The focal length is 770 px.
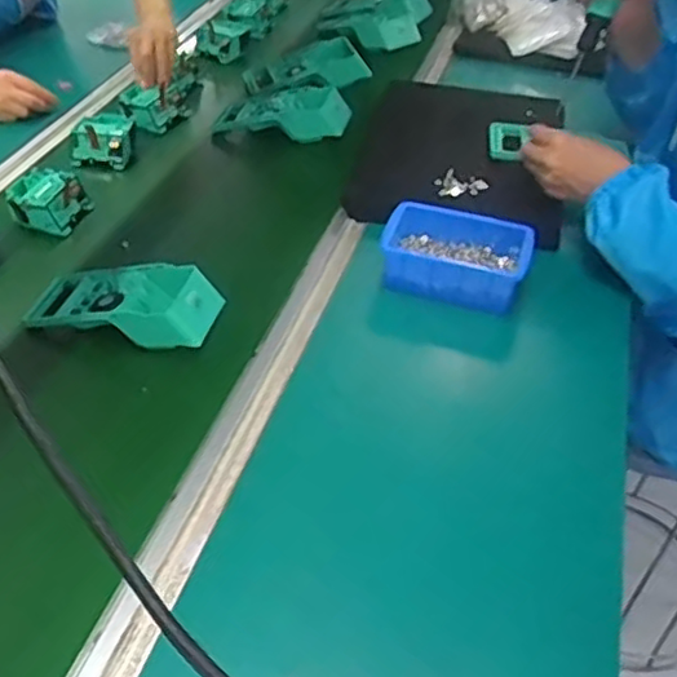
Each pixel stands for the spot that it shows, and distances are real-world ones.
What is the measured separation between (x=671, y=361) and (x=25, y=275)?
2.296 feet

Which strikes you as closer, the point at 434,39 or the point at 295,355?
the point at 295,355

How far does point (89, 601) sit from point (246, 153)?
68.4 centimetres

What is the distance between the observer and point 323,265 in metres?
0.84

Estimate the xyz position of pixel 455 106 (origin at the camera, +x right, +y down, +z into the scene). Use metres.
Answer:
(0.160, -0.319, 1.082)

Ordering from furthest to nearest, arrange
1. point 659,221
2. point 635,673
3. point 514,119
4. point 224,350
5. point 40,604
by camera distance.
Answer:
point 635,673
point 514,119
point 659,221
point 224,350
point 40,604

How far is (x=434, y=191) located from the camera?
36.60 inches

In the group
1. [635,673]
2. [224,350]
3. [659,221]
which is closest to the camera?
[224,350]

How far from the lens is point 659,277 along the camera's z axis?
79.4 cm

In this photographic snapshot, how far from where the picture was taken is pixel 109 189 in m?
0.96

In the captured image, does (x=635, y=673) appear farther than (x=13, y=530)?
Yes

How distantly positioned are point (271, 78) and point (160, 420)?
27.11 inches

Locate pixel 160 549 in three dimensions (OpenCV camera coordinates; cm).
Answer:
(-13.4, 16.0, 56.6)

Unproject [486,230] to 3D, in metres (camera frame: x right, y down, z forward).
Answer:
(0.157, -0.115, 0.835)

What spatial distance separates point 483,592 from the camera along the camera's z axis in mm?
584

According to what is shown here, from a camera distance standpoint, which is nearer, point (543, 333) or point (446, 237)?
point (543, 333)

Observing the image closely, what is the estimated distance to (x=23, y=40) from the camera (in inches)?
54.42

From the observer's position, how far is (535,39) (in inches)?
50.36

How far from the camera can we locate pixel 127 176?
3.246ft

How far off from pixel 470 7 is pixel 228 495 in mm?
1097

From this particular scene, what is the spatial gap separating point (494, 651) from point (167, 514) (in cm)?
26.5

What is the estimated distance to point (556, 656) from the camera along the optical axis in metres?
0.53

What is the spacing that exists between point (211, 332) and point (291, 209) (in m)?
0.35
